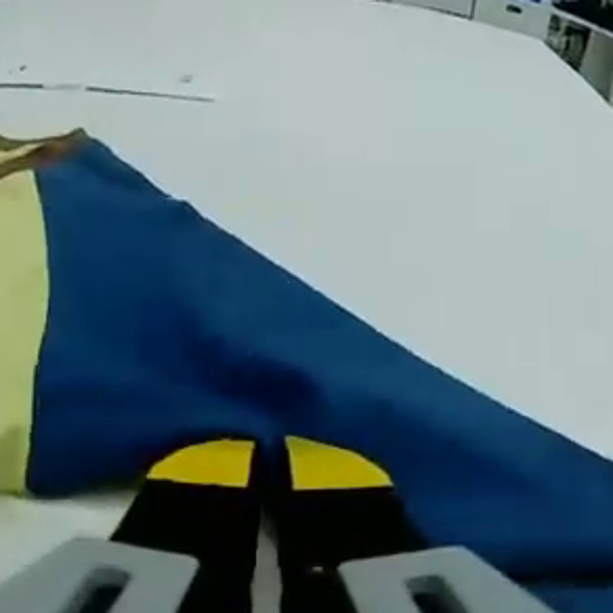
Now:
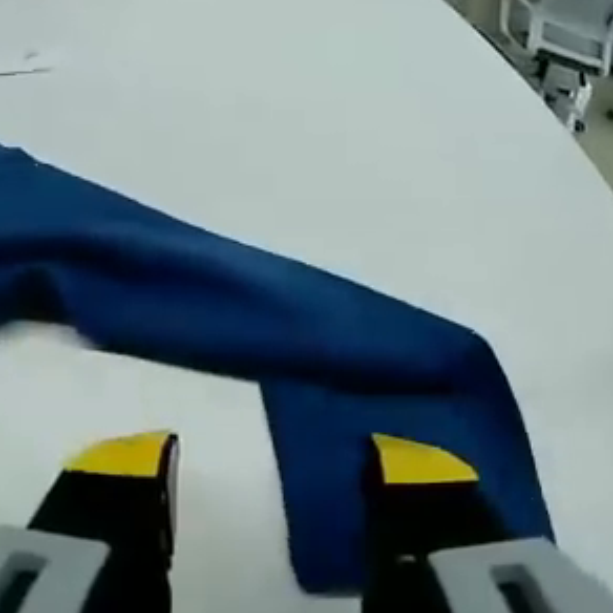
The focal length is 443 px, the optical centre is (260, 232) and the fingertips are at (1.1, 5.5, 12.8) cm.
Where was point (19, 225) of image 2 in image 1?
[192, 315]
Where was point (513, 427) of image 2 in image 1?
out of view
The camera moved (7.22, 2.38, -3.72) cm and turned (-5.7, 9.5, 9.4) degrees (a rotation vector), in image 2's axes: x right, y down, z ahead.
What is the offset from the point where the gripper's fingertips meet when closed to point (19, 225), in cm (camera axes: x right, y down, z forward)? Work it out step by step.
In image 1: (192, 315)
Lens distortion: too large to triangulate
Depth ≈ 20.0 cm
Right of the camera ≈ -12.1 cm
Down from the camera ≈ -0.3 cm
Offset = (right, down, depth) − fingertips = (-12.1, -0.3, 20.0) − (1.1, 5.5, 12.8) = (-13.2, -5.8, 7.2) cm
If I closed now, would that point be between the fingertips? no
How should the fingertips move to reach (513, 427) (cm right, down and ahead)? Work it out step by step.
In image 1: out of view, so can't triangulate
Depth ≈ 13.3 cm
Right of the camera ≈ 9.3 cm
Down from the camera ≈ 7.2 cm
Offset = (right, down, depth) − fingertips = (9.3, 7.2, 13.3) − (1.1, 5.5, 12.8) = (8.2, 1.7, 0.5) cm
If I closed now, would that point be between the fingertips? no
